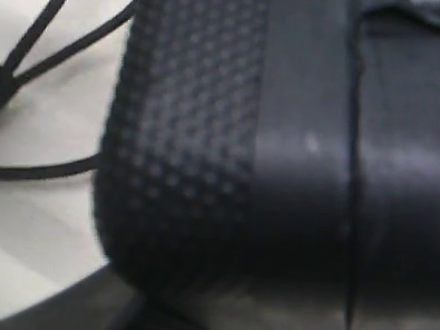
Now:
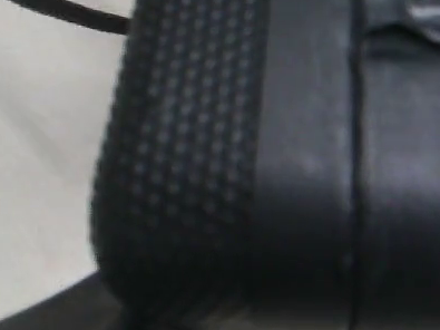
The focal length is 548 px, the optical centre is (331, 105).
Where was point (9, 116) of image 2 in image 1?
[43, 218]
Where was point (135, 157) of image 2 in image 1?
moved
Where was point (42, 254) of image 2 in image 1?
out of view
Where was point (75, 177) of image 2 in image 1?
hidden
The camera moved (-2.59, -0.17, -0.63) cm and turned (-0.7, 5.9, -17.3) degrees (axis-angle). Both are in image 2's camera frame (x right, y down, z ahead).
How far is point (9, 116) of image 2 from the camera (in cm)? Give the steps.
Same point in image 1: (43, 218)
Lens distortion: small
Corrected for the turn = (43, 218) rotated by (0.7, -5.9, 17.3) degrees = (-54, 113)
Parallax in x = -54 - 9 = -63 px
Pixels from centre = -54 - 331 = -385 px
Depth = (focal length * move right - pixels from centre * move ahead) / parallax = (548 * (-2.59) - (-385) * (-0.63)) / (-63) = (-1419.32 - 242.55) / (-63) = -1661.87 / (-63) = 26.4 cm
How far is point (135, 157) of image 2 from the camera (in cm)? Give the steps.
Same point in image 1: it moved, so can't triangulate
Depth ~ 5.6 cm
